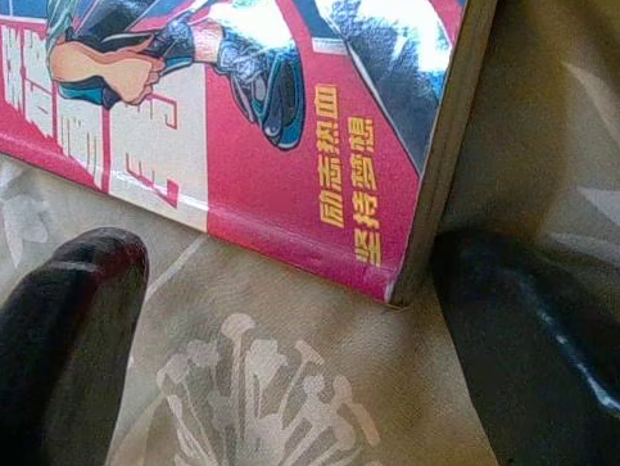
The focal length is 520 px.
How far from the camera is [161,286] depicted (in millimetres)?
140

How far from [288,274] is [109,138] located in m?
0.069

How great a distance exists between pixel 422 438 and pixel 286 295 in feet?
0.132

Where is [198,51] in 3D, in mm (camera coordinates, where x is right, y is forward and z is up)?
(-26, 119, 43)

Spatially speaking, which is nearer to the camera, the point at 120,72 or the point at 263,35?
the point at 263,35

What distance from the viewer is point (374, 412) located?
0.106 meters

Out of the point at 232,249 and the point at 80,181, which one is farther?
the point at 80,181

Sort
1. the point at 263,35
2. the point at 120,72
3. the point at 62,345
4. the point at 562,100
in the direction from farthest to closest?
the point at 120,72 → the point at 263,35 → the point at 562,100 → the point at 62,345

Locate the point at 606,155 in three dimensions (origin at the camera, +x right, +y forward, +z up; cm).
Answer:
(4.7, 8.3, 1.2)

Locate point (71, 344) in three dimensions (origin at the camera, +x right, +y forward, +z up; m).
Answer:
(-0.029, 0.062, -0.014)

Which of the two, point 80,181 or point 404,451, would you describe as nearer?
point 404,451

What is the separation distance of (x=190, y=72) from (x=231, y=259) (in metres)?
0.046

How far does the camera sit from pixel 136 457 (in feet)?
0.499

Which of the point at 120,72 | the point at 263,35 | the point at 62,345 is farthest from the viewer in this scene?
the point at 120,72

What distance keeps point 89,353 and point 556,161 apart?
0.078 m

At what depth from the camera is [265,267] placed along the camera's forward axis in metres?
0.118

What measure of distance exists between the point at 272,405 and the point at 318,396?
1.4cm

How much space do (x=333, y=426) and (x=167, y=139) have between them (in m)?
0.079

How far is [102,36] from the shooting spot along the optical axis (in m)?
0.144

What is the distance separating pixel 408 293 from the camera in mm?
97

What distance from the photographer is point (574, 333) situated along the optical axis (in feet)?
0.220

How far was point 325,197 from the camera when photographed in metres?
0.098

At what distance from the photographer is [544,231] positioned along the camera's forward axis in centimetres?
8.8
